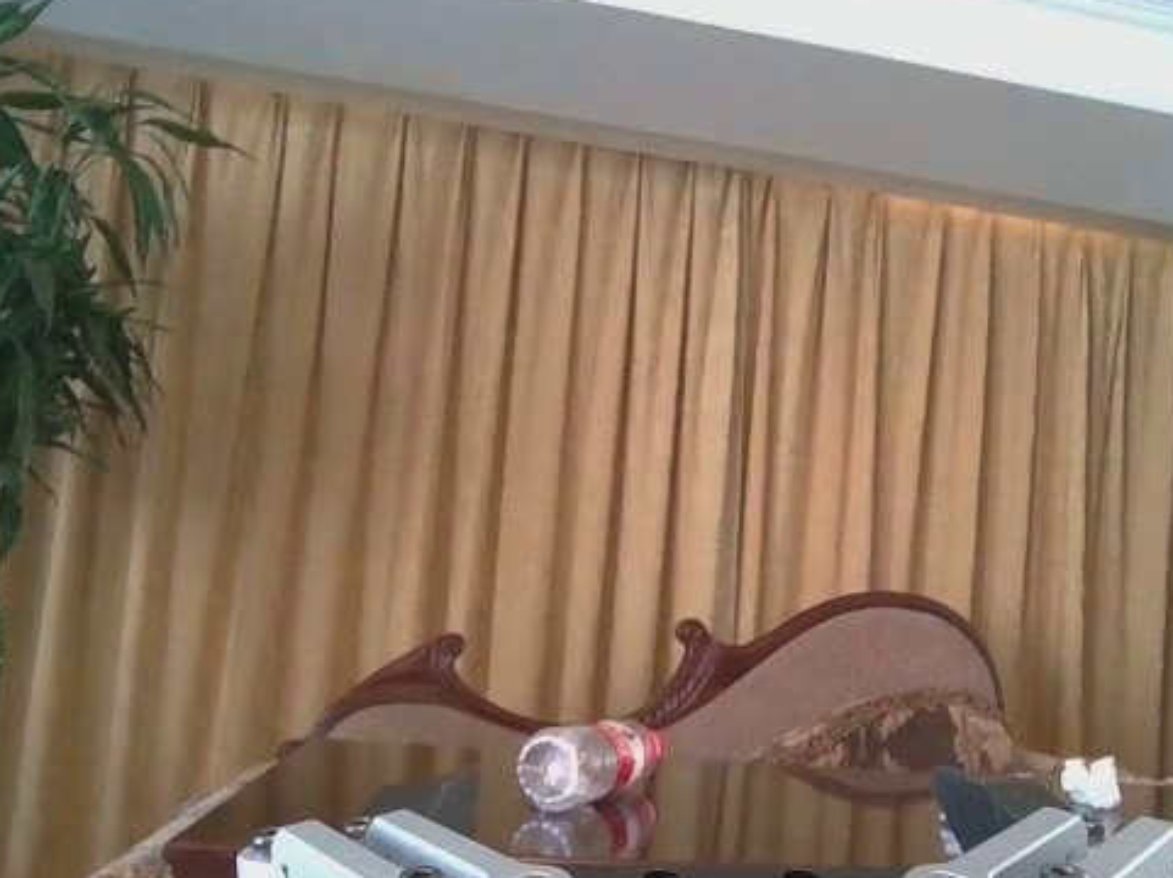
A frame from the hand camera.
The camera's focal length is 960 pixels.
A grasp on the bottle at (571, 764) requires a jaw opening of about 56 mm.
